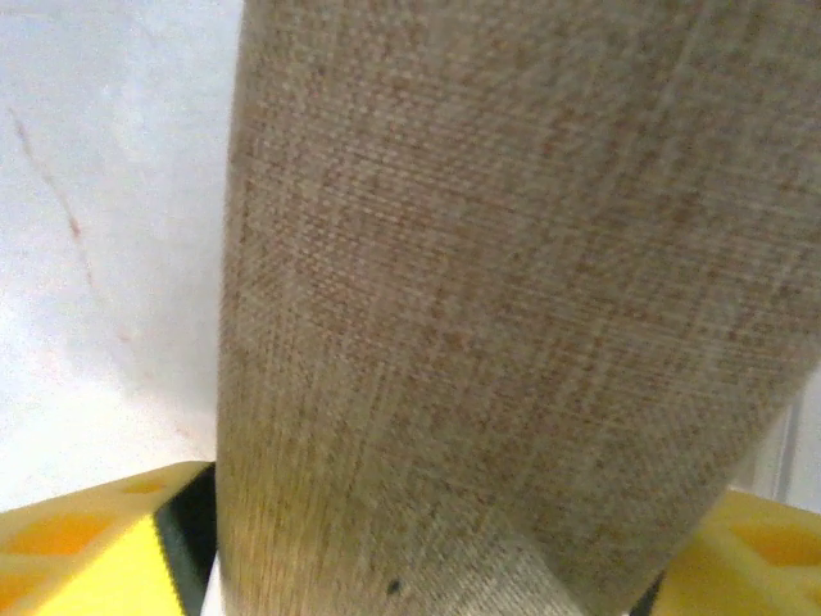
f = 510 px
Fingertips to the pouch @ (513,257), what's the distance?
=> 59 millimeters
